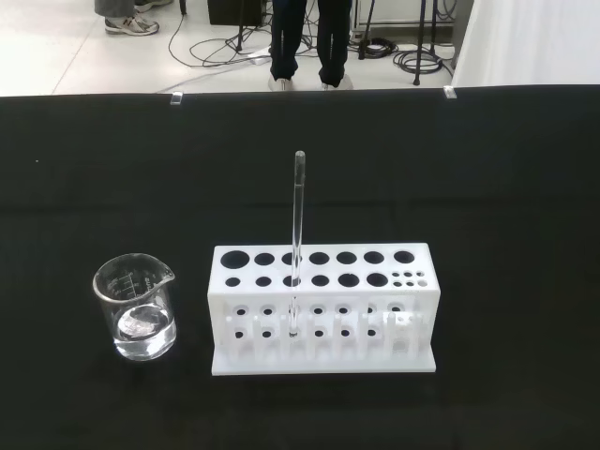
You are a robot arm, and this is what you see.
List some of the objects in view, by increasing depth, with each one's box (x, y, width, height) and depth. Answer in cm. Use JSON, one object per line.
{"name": "white test tube rack", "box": [208, 244, 233, 131], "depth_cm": 57.6}
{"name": "glass beaker", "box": [93, 253, 83, 108], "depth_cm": 61.2}
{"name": "gray sneaker", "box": [322, 74, 31, 17], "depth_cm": 249.7}
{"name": "gray sneaker", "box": [268, 74, 26, 18], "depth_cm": 254.2}
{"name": "black cable", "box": [393, 47, 61, 29], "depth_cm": 278.2}
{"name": "black cable", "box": [348, 38, 50, 21], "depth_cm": 286.8}
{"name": "gray sneaker", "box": [105, 14, 54, 23], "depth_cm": 307.9}

